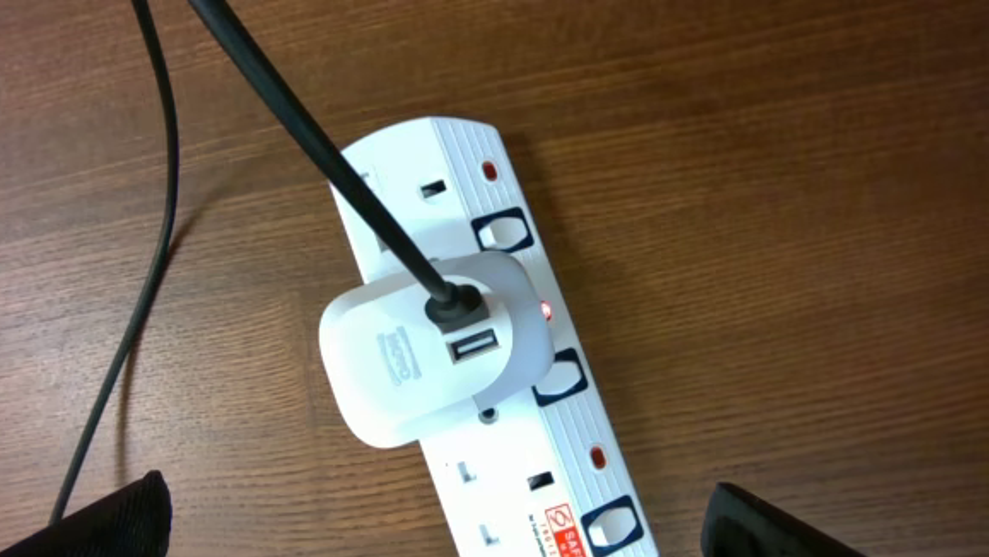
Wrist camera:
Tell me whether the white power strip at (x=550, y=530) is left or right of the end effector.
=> right
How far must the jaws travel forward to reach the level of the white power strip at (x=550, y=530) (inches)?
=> 3in
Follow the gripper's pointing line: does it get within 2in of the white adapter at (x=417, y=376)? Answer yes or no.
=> yes
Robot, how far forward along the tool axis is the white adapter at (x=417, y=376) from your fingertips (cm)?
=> 7cm
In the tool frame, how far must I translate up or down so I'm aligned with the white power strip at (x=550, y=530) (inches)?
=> down by 3in
